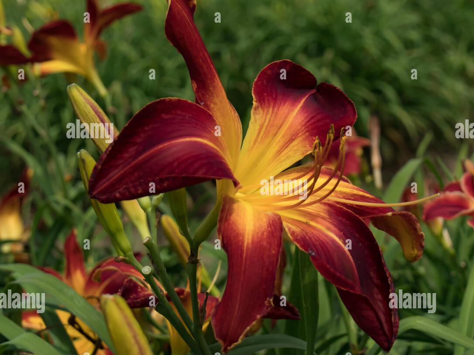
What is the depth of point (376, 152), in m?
0.937
